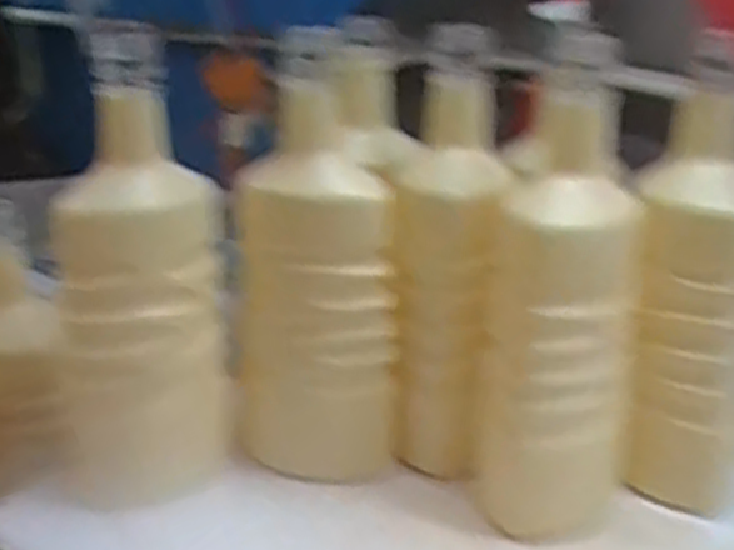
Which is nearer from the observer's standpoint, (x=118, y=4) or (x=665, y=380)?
(x=665, y=380)

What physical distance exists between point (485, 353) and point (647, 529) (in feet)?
0.411

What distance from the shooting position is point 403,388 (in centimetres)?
56.7

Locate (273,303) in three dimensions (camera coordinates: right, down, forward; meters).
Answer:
(-0.053, 0.016, 0.550)

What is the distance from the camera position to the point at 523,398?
495mm

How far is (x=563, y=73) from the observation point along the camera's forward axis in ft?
1.627

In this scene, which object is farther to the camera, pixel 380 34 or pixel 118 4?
pixel 118 4

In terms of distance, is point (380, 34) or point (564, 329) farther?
point (380, 34)

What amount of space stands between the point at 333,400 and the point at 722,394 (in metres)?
0.209

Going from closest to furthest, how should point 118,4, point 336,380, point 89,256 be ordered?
point 89,256 → point 336,380 → point 118,4

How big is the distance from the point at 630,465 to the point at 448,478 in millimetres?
109

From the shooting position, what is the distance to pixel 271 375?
0.562 meters

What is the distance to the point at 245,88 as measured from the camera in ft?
2.362

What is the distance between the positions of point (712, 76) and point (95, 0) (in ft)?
1.887

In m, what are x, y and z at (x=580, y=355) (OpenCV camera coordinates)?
(0.107, 0.040, 0.496)

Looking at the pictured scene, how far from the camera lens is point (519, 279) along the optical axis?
0.505m

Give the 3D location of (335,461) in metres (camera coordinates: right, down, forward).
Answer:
(-0.019, 0.111, 0.580)

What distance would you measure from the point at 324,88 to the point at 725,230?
0.732 feet

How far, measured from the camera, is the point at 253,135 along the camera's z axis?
28.82 inches

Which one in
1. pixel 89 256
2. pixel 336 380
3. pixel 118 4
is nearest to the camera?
pixel 89 256

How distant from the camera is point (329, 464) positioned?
58.2 cm

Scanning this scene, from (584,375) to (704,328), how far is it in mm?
73

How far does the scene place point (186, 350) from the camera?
526 millimetres
